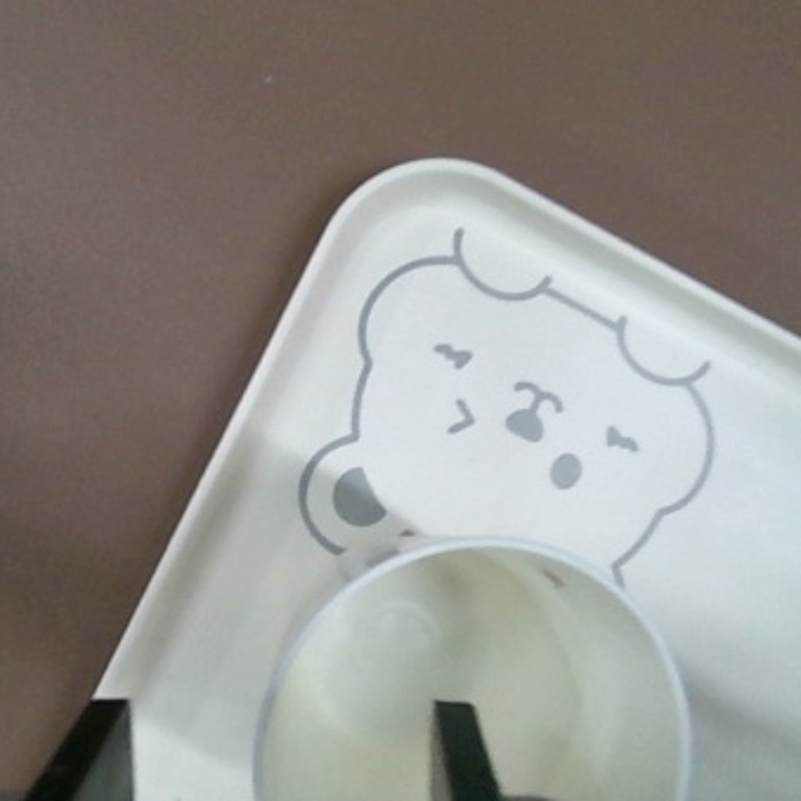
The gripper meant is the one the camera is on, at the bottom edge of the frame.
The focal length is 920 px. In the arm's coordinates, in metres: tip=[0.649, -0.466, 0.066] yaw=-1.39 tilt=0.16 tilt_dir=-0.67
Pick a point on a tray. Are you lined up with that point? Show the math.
Tray: at (246, 530)
Spot straight below the gripper: (268, 716)
Offset right in the picture: about -0.003 m
Offset up in the picture: about 0.040 m
Picture right, in the arm's axes = (cos(yaw), sin(yaw)) = (cos(-1.39), sin(-1.39)) = (0.180, -0.984)
Picture up, in the arm's axes = (-sin(yaw), cos(yaw)) = (0.984, 0.180)
Move = offset right * picture right + offset up * picture up = -0.003 * (0.180, -0.984) + 0.040 * (0.984, 0.180) = (0.039, 0.010) m
Goal = tip + move = (0.649, -0.466) + (0.039, 0.010) = (0.688, -0.456) m
Distance to move = sqrt(0.039^2 + 0.010^2) = 0.040 m
Lined up (within 0.02 m)? 0.040 >= 0.02, so no
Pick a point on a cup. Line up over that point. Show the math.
Cup: at (542, 672)
Spot straight below the gripper: (268, 716)
Offset right in the picture: about 0.069 m
Offset up in the picture: about 0.003 m
Picture right, in the arm's axes = (cos(yaw), sin(yaw)) = (cos(-1.39), sin(-1.39)) = (0.180, -0.984)
Picture up, in the arm's axes = (-sin(yaw), cos(yaw)) = (0.984, 0.180)
Move = offset right * picture right + offset up * picture up = 0.069 * (0.180, -0.984) + 0.003 * (0.984, 0.180) = (0.015, -0.067) m
Goal = tip + move = (0.649, -0.466) + (0.015, -0.067) = (0.664, -0.533) m
Distance to move = sqrt(0.015^2 + (-0.067)^2) = 0.069 m
Lined up already (within 0.02 m)? 0.069 >= 0.02, so no
